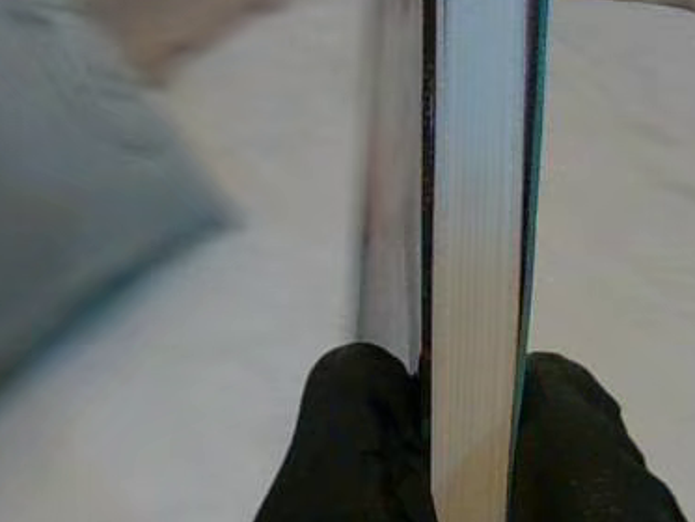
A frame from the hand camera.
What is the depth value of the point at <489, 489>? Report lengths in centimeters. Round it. The point at <489, 489> sits about 7 cm away.
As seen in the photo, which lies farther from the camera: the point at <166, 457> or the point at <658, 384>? I'd go with the point at <658, 384>.
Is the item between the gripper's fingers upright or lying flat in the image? The item appears upright in the image.
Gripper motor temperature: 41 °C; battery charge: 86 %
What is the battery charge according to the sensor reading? The battery charge is 86 %.
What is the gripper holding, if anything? A book, seen edge-on
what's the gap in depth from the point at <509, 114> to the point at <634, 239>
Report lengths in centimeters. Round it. 44 cm.
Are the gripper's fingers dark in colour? Yes, the gripper's fingers are dark in colour.
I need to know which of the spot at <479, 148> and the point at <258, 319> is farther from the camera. Looks like the point at <258, 319>.
